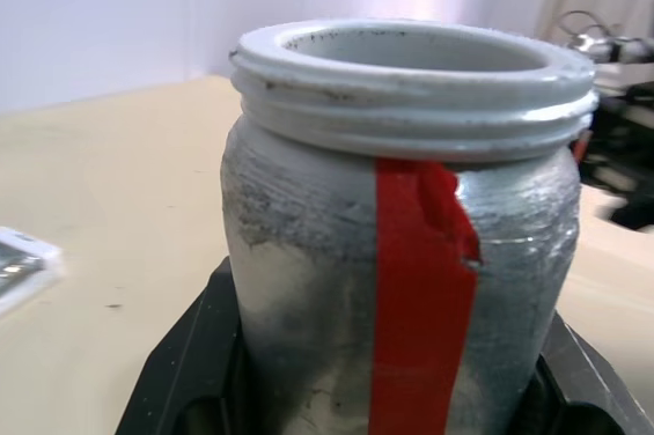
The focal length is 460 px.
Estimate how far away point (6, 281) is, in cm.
29.6
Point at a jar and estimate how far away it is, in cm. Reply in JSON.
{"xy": [343, 244], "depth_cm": 5.4}
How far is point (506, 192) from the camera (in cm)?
5.5
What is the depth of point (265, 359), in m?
0.06
